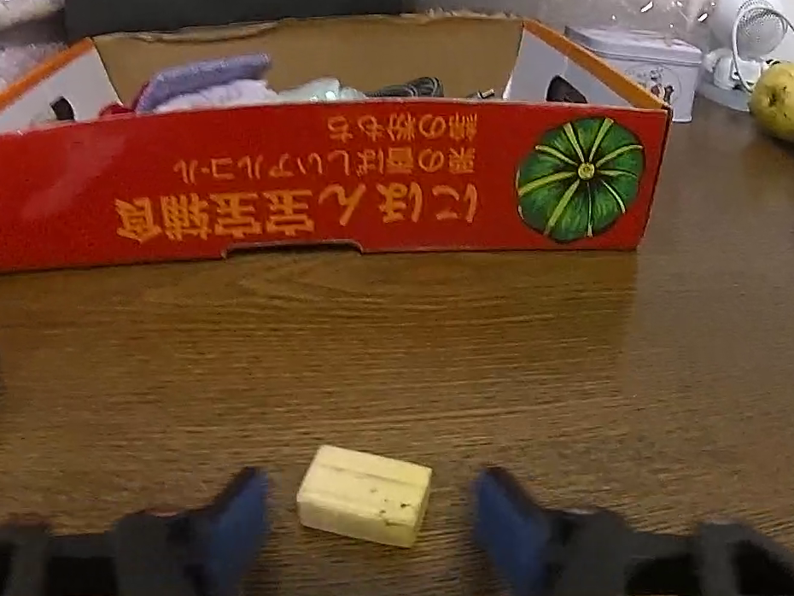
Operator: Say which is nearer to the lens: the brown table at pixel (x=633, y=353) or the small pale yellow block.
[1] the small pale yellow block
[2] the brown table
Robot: 1
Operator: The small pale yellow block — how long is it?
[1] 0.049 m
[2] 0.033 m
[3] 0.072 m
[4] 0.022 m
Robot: 2
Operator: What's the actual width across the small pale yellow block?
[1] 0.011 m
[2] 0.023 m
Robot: 2
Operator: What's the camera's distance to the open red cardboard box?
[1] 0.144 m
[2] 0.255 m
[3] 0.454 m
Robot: 2
